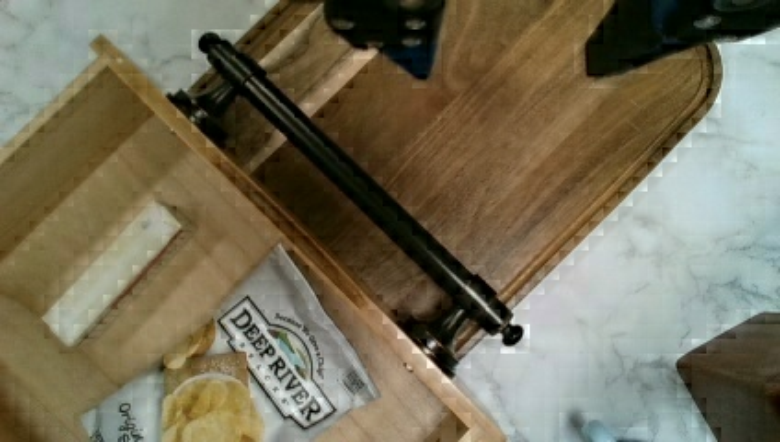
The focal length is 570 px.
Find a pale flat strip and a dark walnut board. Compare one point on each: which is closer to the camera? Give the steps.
Pale flat strip: pixel (111, 267), depth ≈ 40.0 cm
Dark walnut board: pixel (514, 157), depth ≈ 45.3 cm
Compare the depths: 40.0 < 45.3
Answer: pale flat strip
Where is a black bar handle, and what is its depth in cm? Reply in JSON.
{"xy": [359, 185], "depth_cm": 38.3}
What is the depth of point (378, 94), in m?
0.46
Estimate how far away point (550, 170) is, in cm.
45.0
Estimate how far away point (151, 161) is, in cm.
44.7
